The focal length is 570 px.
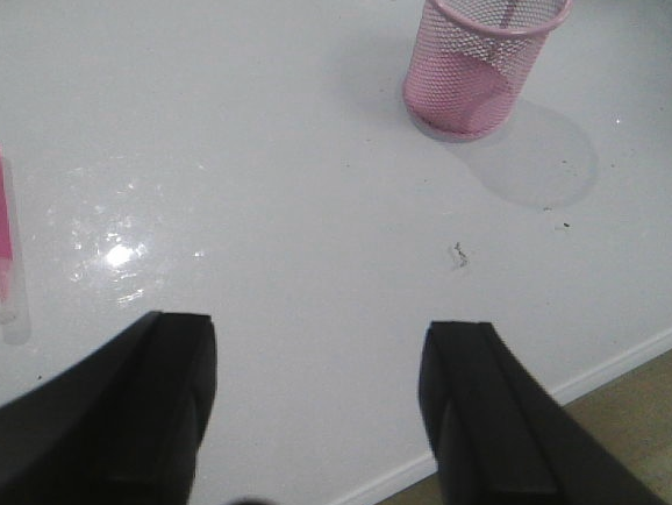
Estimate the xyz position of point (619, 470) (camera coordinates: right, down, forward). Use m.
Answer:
(0.036, 0.028, 0.076)

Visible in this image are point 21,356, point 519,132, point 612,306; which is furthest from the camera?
point 519,132

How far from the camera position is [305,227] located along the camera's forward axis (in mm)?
367

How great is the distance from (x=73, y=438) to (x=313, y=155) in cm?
33.3

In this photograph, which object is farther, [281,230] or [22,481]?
[281,230]

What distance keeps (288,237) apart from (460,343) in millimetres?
263

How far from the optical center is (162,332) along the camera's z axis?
0.349ft

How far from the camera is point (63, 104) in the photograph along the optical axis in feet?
1.319

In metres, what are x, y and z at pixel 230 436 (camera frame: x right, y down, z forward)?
(-0.056, 0.097, 0.306)

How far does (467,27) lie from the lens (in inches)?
12.59

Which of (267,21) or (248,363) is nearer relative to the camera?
(248,363)

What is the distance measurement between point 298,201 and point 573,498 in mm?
316

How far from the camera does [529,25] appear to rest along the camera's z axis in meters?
0.367

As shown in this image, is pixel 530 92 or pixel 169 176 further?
pixel 530 92

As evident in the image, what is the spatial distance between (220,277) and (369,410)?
11.7cm

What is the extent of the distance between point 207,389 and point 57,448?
3.8 centimetres

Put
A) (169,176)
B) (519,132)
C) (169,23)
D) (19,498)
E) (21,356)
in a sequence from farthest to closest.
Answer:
(169,23)
(519,132)
(169,176)
(21,356)
(19,498)

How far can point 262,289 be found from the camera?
34.6 centimetres

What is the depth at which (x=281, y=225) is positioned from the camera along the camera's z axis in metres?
0.367

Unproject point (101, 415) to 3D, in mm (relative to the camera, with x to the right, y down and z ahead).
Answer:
(-33, 23, 82)

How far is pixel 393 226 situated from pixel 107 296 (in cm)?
18.1

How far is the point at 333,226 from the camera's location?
36.9cm

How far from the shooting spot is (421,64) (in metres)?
0.377
